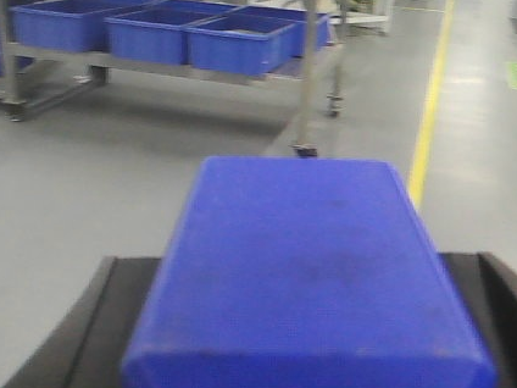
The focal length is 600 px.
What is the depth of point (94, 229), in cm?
196.5
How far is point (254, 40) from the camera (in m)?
2.293
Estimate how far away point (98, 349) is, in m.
0.084
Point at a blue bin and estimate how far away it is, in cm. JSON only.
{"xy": [304, 316], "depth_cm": 7.7}
